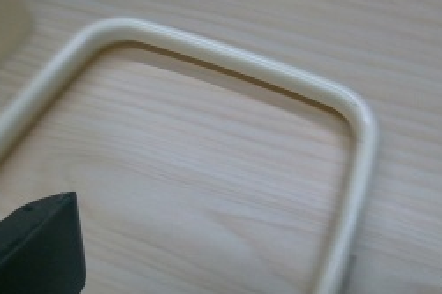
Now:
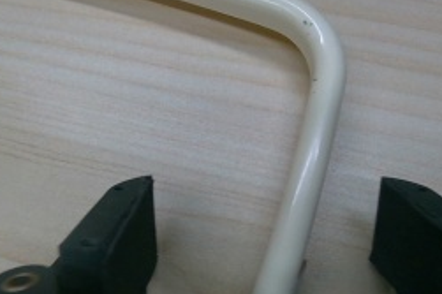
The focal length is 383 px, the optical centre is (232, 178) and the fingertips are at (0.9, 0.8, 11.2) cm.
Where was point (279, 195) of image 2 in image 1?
[333, 215]
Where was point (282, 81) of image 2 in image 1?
[334, 141]
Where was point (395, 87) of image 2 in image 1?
[411, 149]
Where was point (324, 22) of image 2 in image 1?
[365, 103]
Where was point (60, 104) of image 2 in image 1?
[182, 145]
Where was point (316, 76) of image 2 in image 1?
[361, 139]
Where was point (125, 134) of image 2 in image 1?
[227, 168]
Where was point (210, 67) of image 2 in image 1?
[284, 127]
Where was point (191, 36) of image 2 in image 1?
[270, 105]
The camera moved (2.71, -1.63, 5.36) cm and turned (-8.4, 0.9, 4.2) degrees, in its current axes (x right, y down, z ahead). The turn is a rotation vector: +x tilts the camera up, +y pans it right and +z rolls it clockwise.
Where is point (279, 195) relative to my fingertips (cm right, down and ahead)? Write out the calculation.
In image 1: (333, 215)
Lens distortion: small
Corrected for the turn = (333, 215) rotated by (8.4, -0.9, -4.2) degrees = (327, 151)
Parallax in x = 327 - 279 = 48 px
Pixels from centre = 327 - 232 = 95 px
Depth = (focal length * move right - pixels from centre * move ahead) / parallax = (383 * 2.71 - 95 * 5.36) / 48 = (1037.93 - 509.2) / 48 = 528.73 / 48 = 11.0 cm
Right of the camera = (x - centre x) * depth / focal length = (279 - 232) * 11.0 / 383 = 1.3 cm
Down from the camera = (y - centre y) * depth / focal length = (195 - 178) * 11.0 / 383 = 0.5 cm
Offset = (right, down, depth) - fingertips = (1.3, 0.5, 11.0) - (0.9, 0.8, 11.2) = (0.4, -0.3, -0.2) cm
Between the fingers? yes
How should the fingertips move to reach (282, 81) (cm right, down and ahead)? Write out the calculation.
In image 1: (334, 141)
Lens distortion: small
Corrected for the turn = (334, 141) rotated by (8.4, -0.9, -4.2) degrees = (325, 76)
Parallax in x = 325 - 282 = 43 px
Pixels from centre = 325 - 232 = 93 px
Depth = (focal length * move right - pixels from centre * move ahead) / parallax = (383 * 2.71 - 93 * 5.36) / 43 = (1037.93 - 498.48) / 43 = 539.45 / 43 = 12.5 cm
Right of the camera = (x - centre x) * depth / focal length = (282 - 232) * 12.5 / 383 = 1.6 cm
Down from the camera = (y - centre y) * depth / focal length = (81 - 178) * 12.5 / 383 = -3.2 cm
Offset = (right, down, depth) - fingertips = (1.6, -3.2, 12.5) - (0.9, 0.8, 11.2) = (0.7, -4.0, 1.3) cm
Between the fingers? no
